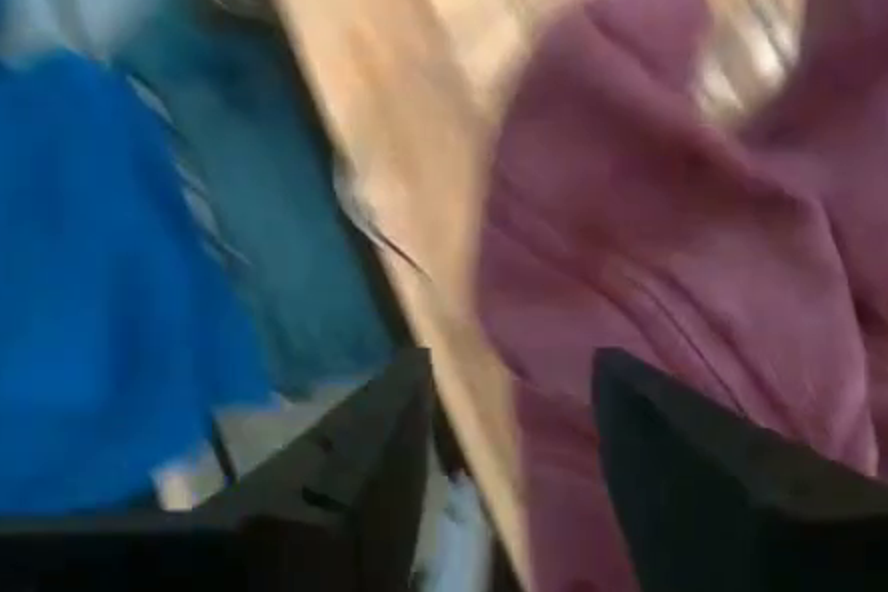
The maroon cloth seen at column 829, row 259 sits 188 mm from the gripper's fingertips.
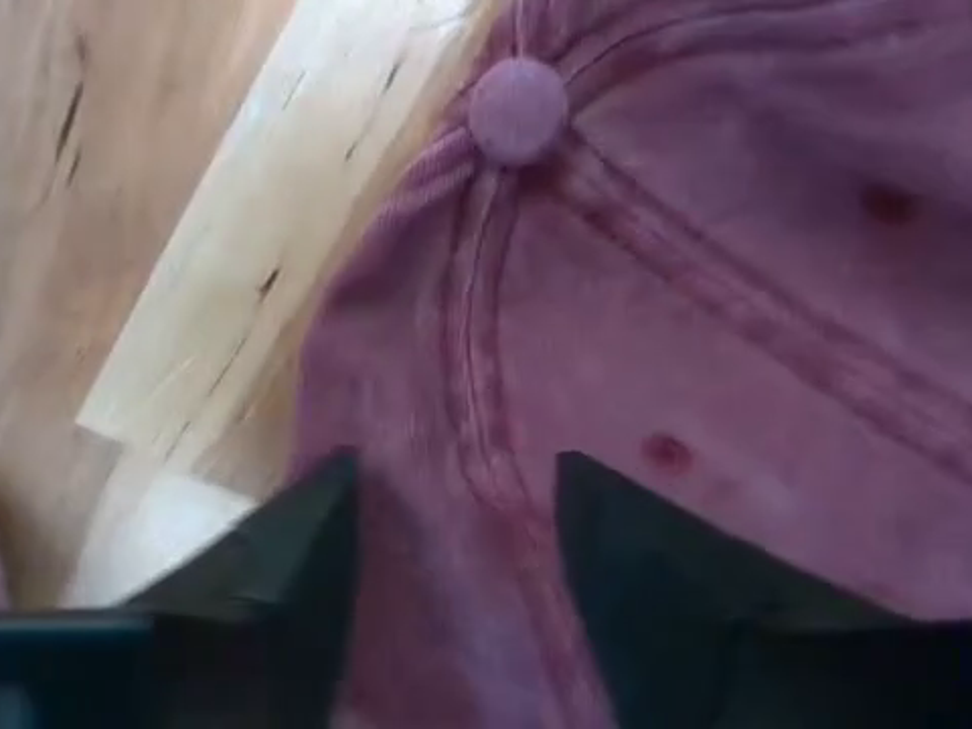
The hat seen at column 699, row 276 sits 59 mm from the gripper's fingertips.
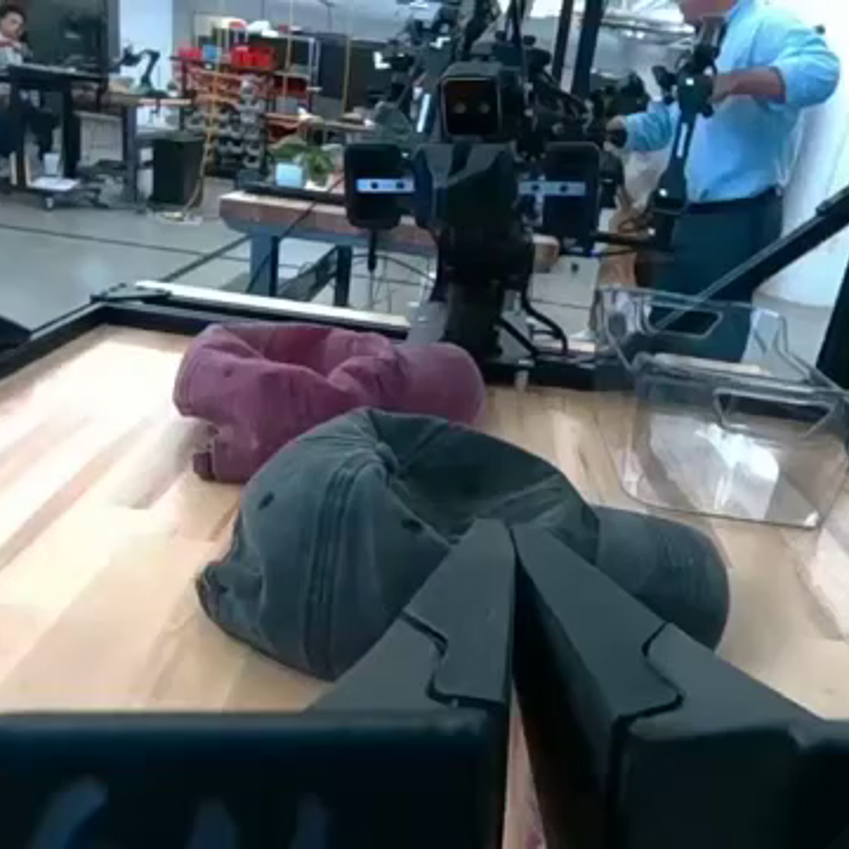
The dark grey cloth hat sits 225 mm from the gripper's fingertips.
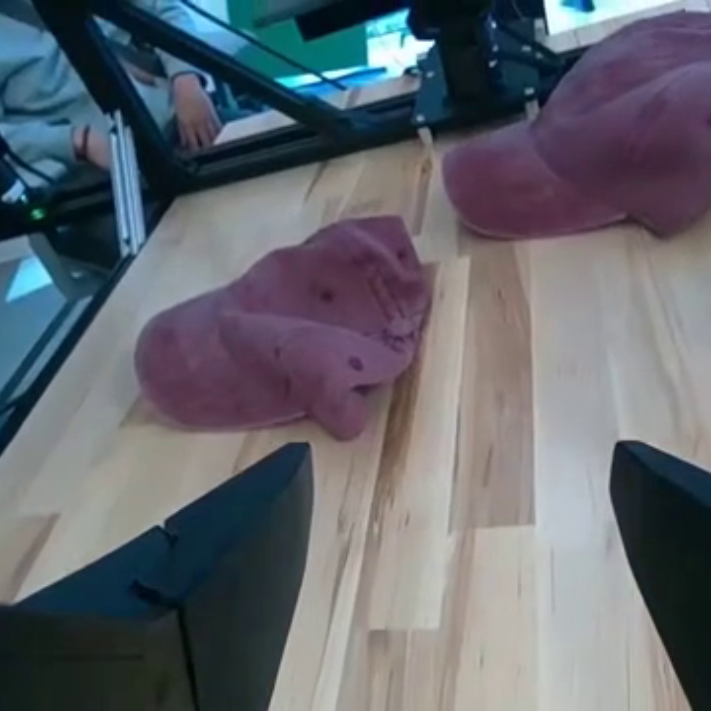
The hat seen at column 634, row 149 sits 383 mm from the gripper's fingertips.
